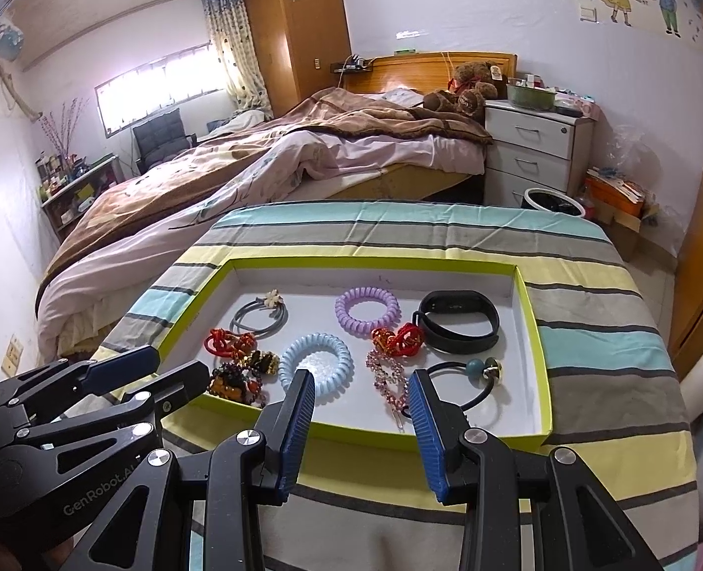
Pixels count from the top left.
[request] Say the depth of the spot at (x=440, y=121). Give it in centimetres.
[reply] 107.0 cm
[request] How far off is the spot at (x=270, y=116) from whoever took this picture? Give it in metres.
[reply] 2.424 m
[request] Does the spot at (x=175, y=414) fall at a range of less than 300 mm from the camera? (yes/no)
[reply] yes
